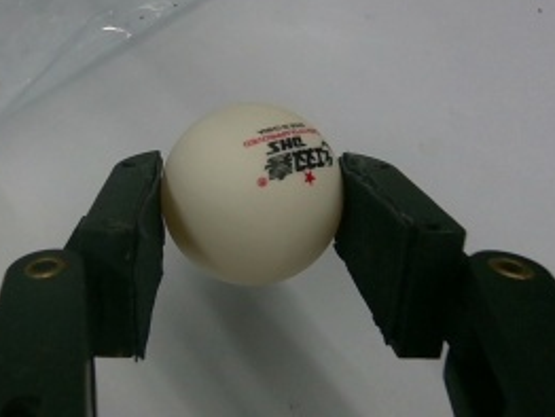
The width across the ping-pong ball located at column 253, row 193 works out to 3 cm.
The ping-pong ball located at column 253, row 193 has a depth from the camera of 7 cm.
